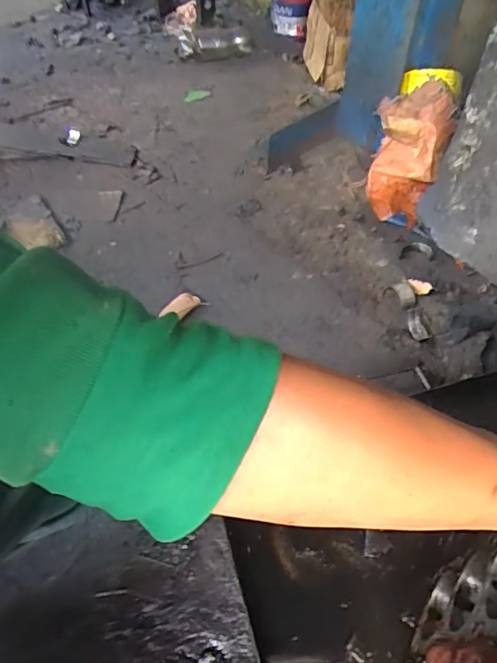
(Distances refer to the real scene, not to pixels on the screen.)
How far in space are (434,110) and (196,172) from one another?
25.85 inches

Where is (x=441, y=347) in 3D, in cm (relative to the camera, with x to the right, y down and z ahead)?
(40.2, 3.4, 102.2)

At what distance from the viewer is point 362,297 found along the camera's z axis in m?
1.120

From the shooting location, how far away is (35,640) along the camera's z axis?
69.1cm

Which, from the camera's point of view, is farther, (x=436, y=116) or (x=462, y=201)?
(x=436, y=116)

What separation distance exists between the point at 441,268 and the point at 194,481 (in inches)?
41.81

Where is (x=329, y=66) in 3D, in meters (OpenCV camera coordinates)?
(0.265, -0.870, 1.609)

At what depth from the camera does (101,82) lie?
1.841 meters

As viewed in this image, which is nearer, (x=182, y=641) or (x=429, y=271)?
(x=182, y=641)

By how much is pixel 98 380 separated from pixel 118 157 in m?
1.459

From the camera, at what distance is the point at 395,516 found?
0.769ft

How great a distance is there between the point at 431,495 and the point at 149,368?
14.5cm

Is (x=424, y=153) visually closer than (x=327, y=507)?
No

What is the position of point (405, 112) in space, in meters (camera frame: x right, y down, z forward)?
(0.403, -0.560, 1.256)

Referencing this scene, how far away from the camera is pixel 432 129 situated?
3.903ft

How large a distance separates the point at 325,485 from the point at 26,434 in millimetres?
127

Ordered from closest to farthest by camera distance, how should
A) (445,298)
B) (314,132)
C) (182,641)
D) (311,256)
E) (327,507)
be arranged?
(327,507)
(182,641)
(445,298)
(311,256)
(314,132)

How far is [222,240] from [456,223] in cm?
55.9

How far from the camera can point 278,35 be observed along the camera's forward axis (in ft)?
6.530

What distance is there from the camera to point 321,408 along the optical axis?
0.215 meters

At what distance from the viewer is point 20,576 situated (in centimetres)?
74.3

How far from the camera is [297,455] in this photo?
0.213 meters

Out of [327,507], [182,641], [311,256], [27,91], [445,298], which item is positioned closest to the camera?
[327,507]
